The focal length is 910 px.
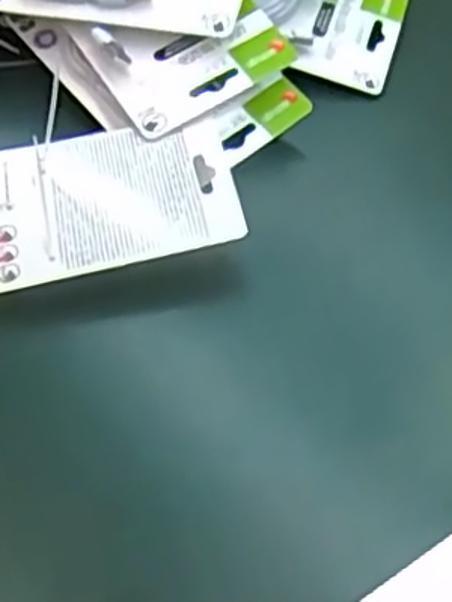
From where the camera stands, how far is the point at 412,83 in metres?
0.545

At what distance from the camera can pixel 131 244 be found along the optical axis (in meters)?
0.455

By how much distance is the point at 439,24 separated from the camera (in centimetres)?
58.0

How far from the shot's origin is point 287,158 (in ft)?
1.739

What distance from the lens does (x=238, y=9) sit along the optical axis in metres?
0.505

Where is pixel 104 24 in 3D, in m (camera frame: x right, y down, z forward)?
(-0.068, -0.155, 0.509)

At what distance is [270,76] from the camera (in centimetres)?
50.5

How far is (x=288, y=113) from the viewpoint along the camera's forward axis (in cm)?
50.9

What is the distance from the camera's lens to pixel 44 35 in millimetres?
551

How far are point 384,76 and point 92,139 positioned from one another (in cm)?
18.4

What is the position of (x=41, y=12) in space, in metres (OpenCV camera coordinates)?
(-0.107, -0.169, 0.533)

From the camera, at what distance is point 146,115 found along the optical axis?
49.8 cm

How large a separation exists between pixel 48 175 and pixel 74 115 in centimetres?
5.7

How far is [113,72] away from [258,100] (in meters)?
0.083

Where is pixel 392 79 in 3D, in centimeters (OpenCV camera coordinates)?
(10.2, -13.6, 54.6)
